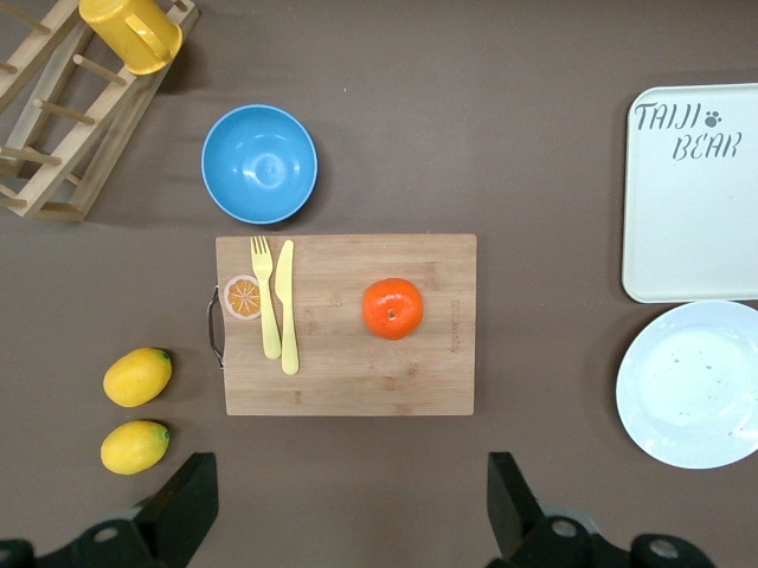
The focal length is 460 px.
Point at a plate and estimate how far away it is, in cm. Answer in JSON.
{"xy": [693, 381], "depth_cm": 60.4}
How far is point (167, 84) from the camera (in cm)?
56.8
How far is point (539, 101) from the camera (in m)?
0.56
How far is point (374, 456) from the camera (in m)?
0.63
